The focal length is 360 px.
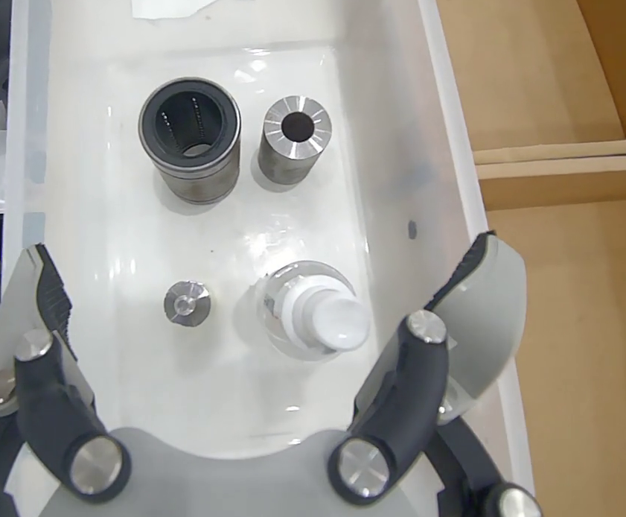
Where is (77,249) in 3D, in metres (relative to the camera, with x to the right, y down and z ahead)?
(-0.152, -0.005, 0.208)

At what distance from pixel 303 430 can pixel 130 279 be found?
0.475 feet

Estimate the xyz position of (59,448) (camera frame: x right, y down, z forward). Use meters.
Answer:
(-0.047, 0.036, 0.062)

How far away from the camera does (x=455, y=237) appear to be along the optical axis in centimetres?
16.3

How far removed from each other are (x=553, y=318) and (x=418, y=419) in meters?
0.233

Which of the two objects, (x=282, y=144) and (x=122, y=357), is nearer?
(x=282, y=144)

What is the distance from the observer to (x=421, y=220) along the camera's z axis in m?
0.187

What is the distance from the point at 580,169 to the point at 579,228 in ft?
0.296

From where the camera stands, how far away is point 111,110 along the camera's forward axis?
0.722ft

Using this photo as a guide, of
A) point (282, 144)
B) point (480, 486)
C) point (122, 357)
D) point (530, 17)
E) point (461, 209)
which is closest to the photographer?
point (480, 486)

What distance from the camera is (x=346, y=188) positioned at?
24.8 centimetres

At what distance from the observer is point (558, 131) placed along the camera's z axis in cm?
27.9

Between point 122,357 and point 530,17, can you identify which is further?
point 530,17

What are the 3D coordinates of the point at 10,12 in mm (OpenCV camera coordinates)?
(-331, -271, 304)

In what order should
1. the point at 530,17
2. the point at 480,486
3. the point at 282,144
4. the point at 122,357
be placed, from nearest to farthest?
1. the point at 480,486
2. the point at 282,144
3. the point at 122,357
4. the point at 530,17

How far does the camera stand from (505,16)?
282 mm

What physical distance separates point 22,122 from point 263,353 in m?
0.180

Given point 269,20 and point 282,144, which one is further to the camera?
point 269,20

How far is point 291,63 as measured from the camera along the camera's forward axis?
24.8cm

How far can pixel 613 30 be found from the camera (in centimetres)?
27.7

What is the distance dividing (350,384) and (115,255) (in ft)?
0.563

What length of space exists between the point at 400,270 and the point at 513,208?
107 millimetres

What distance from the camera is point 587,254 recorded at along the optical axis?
0.897 feet
